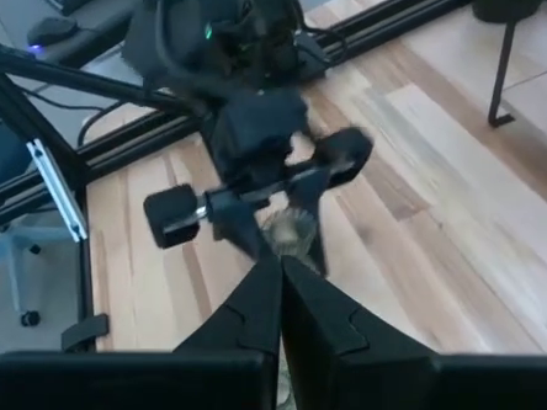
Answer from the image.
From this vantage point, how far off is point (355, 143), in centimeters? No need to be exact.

It's about 31 centimeters away.

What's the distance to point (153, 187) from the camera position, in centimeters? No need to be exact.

The camera is 58 centimeters from point (153, 187).

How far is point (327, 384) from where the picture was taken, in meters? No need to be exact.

Estimated at 0.06 meters.

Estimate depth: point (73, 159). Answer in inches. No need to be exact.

Roughly 23 inches from the viewpoint.

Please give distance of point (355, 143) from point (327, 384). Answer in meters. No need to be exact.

Looks like 0.27 meters.

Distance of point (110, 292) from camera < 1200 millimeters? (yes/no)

Yes

